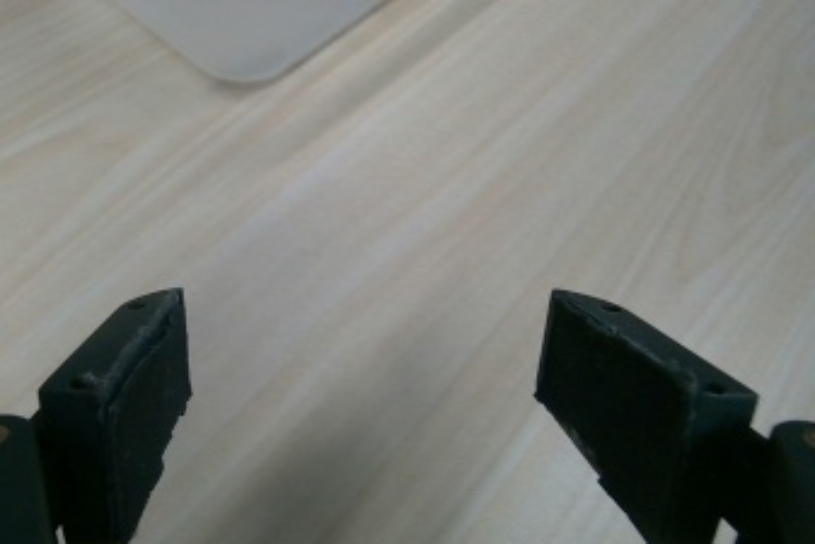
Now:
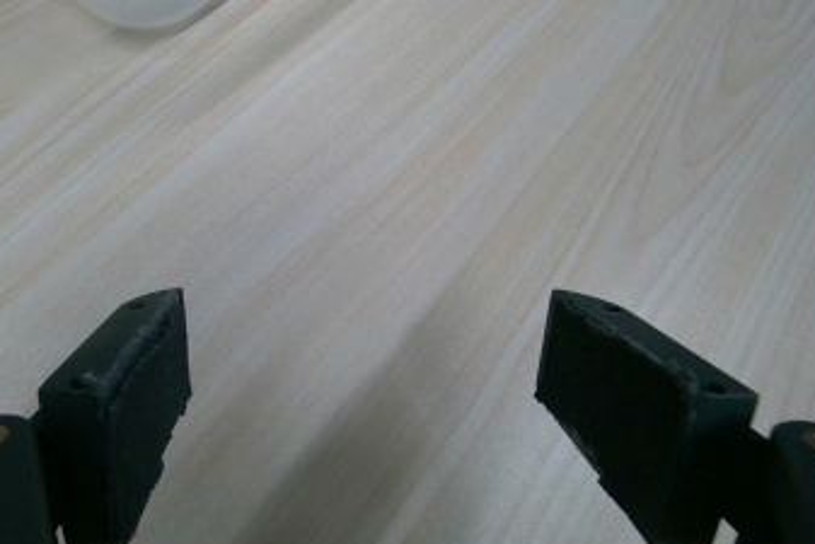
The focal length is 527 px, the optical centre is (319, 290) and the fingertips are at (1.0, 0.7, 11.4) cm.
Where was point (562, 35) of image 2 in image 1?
[612, 90]
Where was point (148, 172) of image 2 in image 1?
[245, 204]
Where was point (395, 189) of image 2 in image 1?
[459, 226]
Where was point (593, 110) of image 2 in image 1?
[641, 159]
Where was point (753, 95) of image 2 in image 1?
[796, 148]
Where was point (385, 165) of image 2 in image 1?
[450, 204]
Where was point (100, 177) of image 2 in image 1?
[205, 207]
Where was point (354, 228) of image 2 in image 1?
[422, 259]
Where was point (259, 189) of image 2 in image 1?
[340, 222]
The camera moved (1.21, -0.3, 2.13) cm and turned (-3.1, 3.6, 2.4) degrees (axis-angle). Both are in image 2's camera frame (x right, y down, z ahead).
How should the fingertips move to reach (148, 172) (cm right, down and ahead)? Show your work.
In image 1: (245, 204)
Lens distortion: small
With the camera's turn undone = (245, 204) rotated by (3.1, -3.6, -2.4) degrees = (206, 177)
Shift in x = 206 - 148 = 58 px
Pixels from centre = 206 - 319 = -113 px
Depth = (focal length · move right - pixels from centre · move ahead) / shift = (527 · 1.21 - (-113) · 2.13) / 58 = (637.67 - (-240.69)) / 58 = 878.36 / 58 = 15.1 cm
Right of the camera = (x - centre x) · depth / focal length = (148 - 319) · 15.1 / 527 = -4.9 cm
Down from the camera = (y - centre y) · depth / focal length = (172 - 290) · 15.1 / 527 = -3.4 cm
From the fingertips = (right, down, depth) - fingertips = (-4.9, -3.4, 15.1) - (1.0, 0.7, 11.4) = (-5.9, -4.1, 3.7) cm
Between the fingers? no
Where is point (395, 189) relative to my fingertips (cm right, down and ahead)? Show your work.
In image 1: (459, 226)
Lens distortion: small
With the camera's turn undone = (459, 226) rotated by (3.1, -3.6, -2.4) degrees = (422, 193)
Shift in x = 422 - 395 = 27 px
Pixels from centre = 422 - 319 = 103 px
Depth = (focal length · move right - pixels from centre · move ahead) / shift = (527 · 1.21 - 103 · 2.13) / 27 = (637.67 - 219.39) / 27 = 418.28 / 27 = 15.5 cm
Right of the camera = (x - centre x) · depth / focal length = (395 - 319) · 15.5 / 527 = 2.2 cm
Down from the camera = (y - centre y) · depth / focal length = (189 - 290) · 15.5 / 527 = -3.0 cm
From the fingertips = (right, down, depth) - fingertips = (2.2, -3.0, 15.5) - (1.0, 0.7, 11.4) = (1.2, -3.7, 4.1) cm
Between the fingers? no
